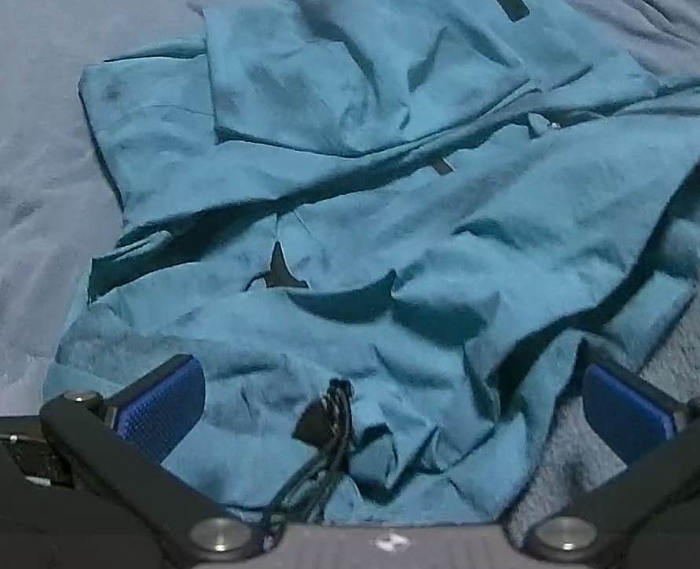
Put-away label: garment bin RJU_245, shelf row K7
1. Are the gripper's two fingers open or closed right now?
Open, spread wide apart
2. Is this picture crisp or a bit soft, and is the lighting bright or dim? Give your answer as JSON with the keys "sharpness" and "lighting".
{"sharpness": "a bit soft", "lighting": "dim"}
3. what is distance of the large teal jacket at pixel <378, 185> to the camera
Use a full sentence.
Measured from the camera, the large teal jacket at pixel <378, 185> is 559 millimeters away.
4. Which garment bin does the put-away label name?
The label names garment bin RJU_245.
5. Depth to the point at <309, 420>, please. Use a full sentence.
Along the camera's viewing axis, the point at <309, 420> is 200 millimeters out.
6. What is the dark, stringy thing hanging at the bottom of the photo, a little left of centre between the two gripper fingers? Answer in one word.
Cord
